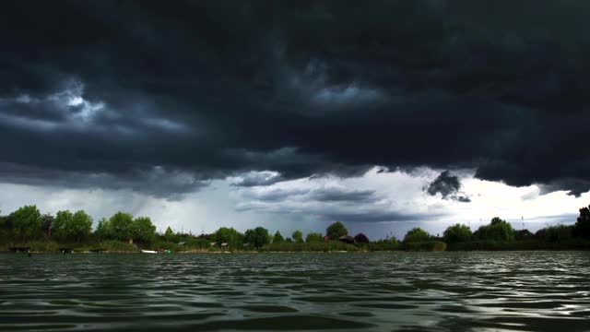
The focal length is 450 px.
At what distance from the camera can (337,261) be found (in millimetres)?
51312

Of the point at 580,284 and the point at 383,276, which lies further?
the point at 383,276

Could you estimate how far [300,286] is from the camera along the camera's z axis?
17875mm

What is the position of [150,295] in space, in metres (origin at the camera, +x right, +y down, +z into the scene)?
(-4.54, 4.08, 14.19)

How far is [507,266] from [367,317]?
31527 millimetres

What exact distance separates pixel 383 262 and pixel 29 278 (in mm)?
33493

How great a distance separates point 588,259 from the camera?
52719 mm

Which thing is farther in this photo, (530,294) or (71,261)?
(71,261)

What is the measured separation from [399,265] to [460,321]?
31.6 m

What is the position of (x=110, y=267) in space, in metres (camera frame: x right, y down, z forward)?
(-14.40, 7.94, 35.09)

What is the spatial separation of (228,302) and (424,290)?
23.4ft

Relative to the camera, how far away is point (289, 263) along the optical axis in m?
46.4

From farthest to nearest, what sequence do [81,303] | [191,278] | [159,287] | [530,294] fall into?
[191,278] → [159,287] → [530,294] → [81,303]

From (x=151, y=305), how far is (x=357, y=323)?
5.65m

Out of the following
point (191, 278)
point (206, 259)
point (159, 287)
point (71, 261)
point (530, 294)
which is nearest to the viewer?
point (530, 294)

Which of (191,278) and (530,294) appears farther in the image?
(191,278)

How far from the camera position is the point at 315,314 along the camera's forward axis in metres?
10.0

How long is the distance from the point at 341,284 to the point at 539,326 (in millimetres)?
10614

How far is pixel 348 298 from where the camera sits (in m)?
13.4

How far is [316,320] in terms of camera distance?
910 centimetres

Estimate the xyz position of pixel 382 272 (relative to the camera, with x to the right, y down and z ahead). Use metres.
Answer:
(5.37, 6.57, 27.78)

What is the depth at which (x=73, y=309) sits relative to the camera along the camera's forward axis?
10.8 metres

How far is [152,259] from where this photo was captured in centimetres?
6406
